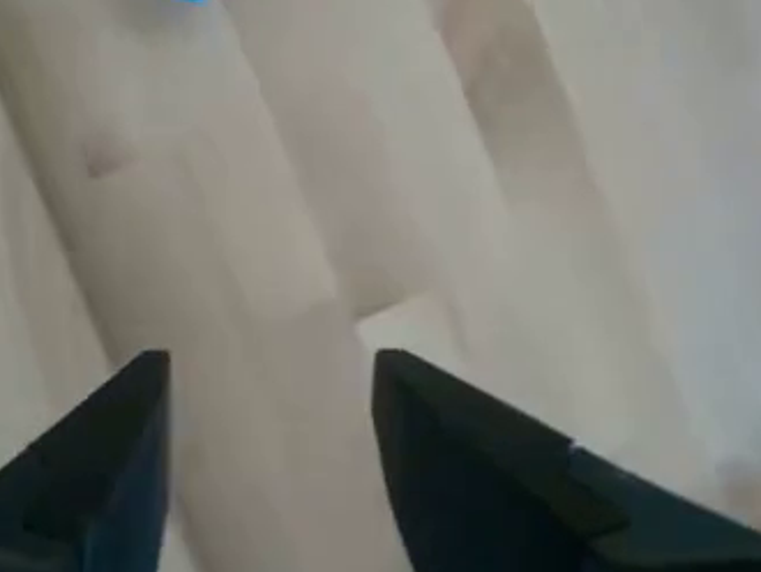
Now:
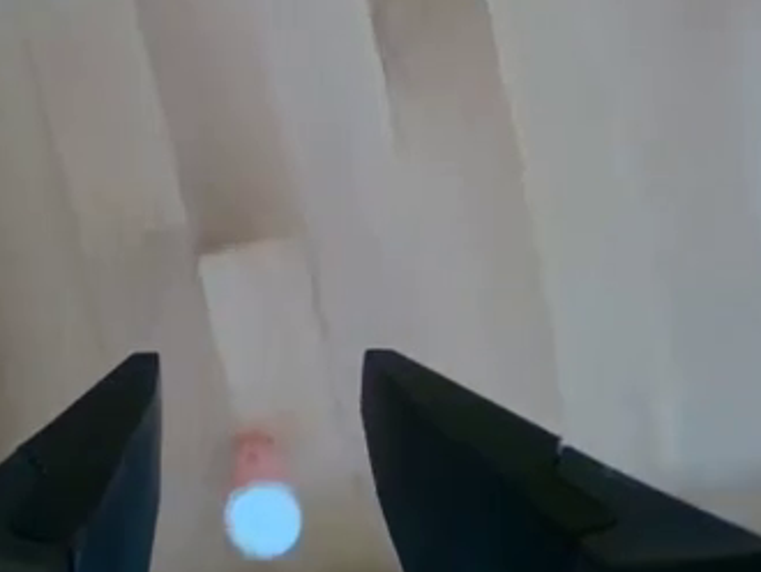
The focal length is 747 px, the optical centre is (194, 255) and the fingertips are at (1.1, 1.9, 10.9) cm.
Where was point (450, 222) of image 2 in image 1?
[561, 264]
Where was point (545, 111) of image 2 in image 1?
[621, 161]
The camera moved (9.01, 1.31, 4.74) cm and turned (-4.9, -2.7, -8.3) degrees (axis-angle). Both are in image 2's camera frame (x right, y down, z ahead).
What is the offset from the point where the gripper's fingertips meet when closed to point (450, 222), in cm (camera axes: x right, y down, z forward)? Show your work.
Same point in image 1: (561, 264)
Lens distortion: small
Corrected for the turn = (561, 264) rotated by (4.9, 2.7, 8.3) degrees = (605, 257)
Shift in x = 605 - 450 = 155 px
Pixels from centre = 605 - 194 = 411 px
Depth = (focal length * move right - pixels from centre * move ahead) / shift = (747 * 9.01 - 411 * 4.74) / 155 = (6730.47 - 1948.14) / 155 = 4782.33 / 155 = 30.9 cm
Right of the camera = (x - centre x) * depth / focal length = (450 - 194) * 30.9 / 747 = 10.6 cm
Down from the camera = (y - centre y) * depth / focal length = (222 - 255) * 30.9 / 747 = -1.4 cm
Offset = (right, down, depth) - fingertips = (10.6, -1.4, 30.9) - (1.1, 1.9, 10.9) = (9.5, -3.3, 20.0) cm
Would the fingertips close on that exact spot? no
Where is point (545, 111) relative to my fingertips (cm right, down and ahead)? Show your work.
Same point in image 1: (621, 161)
Lens distortion: small
Corrected for the turn = (621, 161) rotated by (4.9, 2.7, 8.3) degrees = (688, 160)
Shift in x = 688 - 545 = 143 px
Pixels from centre = 688 - 194 = 494 px
Depth = (focal length * move right - pixels from centre * move ahead) / shift = (747 * 9.01 - 494 * 4.74) / 143 = (6730.47 - 2341.56) / 143 = 4388.91 / 143 = 30.7 cm
Right of the camera = (x - centre x) * depth / focal length = (545 - 194) * 30.7 / 747 = 14.4 cm
Down from the camera = (y - centre y) * depth / focal length = (111 - 255) * 30.7 / 747 = -5.9 cm
Offset = (right, down, depth) - fingertips = (14.4, -5.9, 30.7) - (1.1, 1.9, 10.9) = (13.3, -7.8, 19.8) cm
Would the fingertips close on that exact spot? no
